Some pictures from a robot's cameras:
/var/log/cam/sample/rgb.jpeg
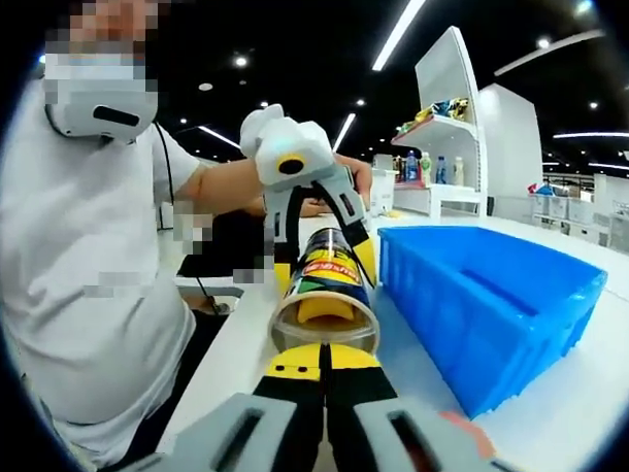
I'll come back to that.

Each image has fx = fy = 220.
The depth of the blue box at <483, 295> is eight centimetres.
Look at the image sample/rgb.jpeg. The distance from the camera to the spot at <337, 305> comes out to thirteen centimetres.
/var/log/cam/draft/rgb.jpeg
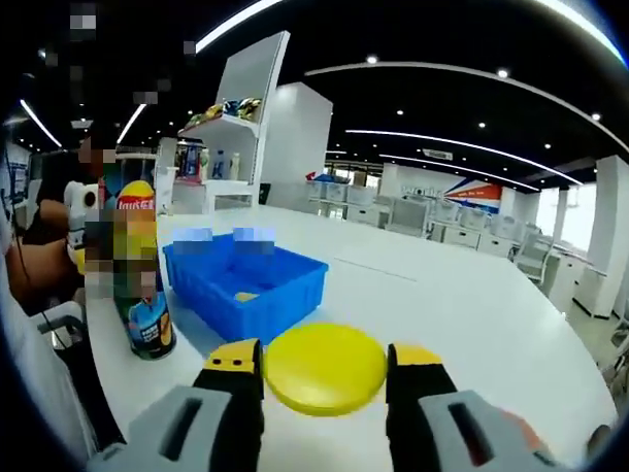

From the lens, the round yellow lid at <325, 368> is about nine centimetres away.
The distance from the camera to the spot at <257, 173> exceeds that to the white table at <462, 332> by one hundred three centimetres.
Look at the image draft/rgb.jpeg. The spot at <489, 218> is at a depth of one hundred seventy-nine centimetres.
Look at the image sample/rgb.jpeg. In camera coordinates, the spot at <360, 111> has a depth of four hundred twelve centimetres.
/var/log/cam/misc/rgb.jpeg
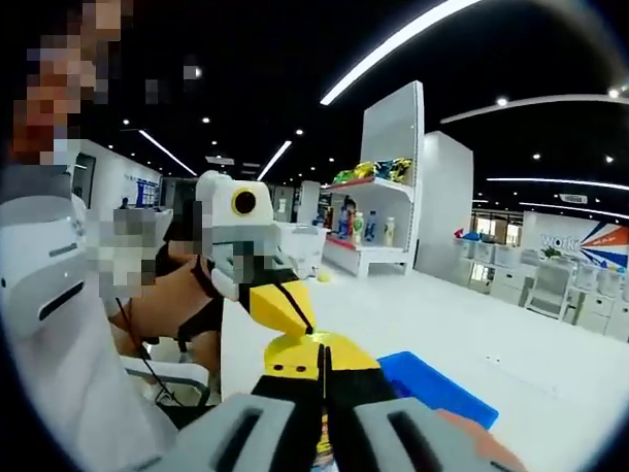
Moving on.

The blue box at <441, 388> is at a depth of twenty-four centimetres.
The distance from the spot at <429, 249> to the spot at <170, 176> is six hundred sixty-two centimetres.
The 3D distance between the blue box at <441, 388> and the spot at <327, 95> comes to two hundred eighty-one centimetres.
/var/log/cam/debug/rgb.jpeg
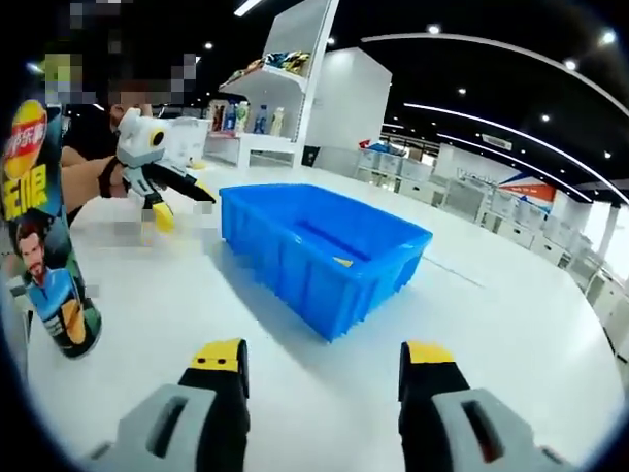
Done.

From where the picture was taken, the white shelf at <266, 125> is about one hundred twenty centimetres away.
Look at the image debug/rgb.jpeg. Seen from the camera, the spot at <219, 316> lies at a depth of seventeen centimetres.
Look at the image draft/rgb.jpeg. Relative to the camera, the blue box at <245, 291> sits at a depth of thirty-five centimetres.
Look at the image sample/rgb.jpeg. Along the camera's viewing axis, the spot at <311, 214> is one hundred one centimetres out.
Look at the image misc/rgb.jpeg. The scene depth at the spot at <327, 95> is two hundred twenty-four centimetres.
